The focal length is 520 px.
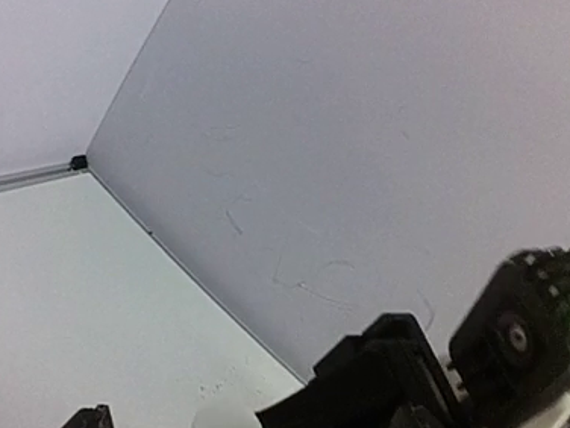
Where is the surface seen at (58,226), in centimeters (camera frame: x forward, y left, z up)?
(71.2, 33.3, -2.3)

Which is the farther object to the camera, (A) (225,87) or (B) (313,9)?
(A) (225,87)

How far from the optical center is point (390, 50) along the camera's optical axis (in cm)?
65.9

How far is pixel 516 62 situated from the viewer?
597mm

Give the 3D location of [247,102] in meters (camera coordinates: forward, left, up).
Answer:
(0.755, 0.055, 0.166)

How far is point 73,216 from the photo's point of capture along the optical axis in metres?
0.749

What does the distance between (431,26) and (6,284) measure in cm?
63.8

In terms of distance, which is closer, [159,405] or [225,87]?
[159,405]

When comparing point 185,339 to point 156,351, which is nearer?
point 156,351

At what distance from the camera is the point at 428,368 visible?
18.3 centimetres

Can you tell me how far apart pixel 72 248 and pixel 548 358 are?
2.273ft

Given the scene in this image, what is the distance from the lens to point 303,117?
0.728m

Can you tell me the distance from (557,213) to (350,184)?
28.8 centimetres

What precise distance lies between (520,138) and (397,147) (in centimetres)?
16.7

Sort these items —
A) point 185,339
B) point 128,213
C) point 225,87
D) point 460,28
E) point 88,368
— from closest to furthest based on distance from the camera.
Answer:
point 88,368 → point 460,28 → point 185,339 → point 225,87 → point 128,213

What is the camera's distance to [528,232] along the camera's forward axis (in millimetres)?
633

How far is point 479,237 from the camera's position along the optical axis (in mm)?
664

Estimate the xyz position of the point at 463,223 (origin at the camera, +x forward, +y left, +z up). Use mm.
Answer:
(669, -240, -16)

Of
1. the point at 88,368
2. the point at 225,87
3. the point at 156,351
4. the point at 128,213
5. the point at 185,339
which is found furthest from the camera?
the point at 128,213

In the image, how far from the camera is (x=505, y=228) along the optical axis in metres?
0.646

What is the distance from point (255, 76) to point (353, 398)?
640 mm

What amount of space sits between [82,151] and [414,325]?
80.8cm

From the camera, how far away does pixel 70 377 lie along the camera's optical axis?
0.541 meters
